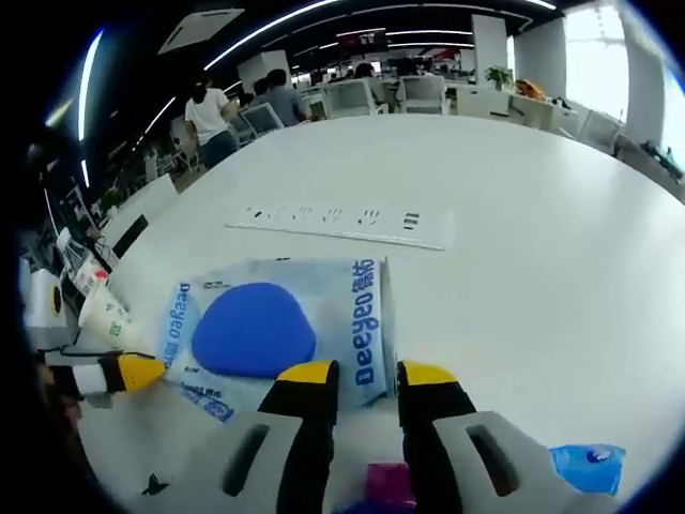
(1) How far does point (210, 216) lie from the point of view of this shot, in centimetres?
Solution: approx. 32.8 cm
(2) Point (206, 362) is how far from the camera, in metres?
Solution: approx. 0.128 m
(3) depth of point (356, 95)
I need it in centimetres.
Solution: approx. 177.8 cm
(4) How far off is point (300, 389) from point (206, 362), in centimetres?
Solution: approx. 10.5 cm
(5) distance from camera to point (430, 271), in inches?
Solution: approx. 6.8 in
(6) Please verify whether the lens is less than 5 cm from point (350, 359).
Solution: nope
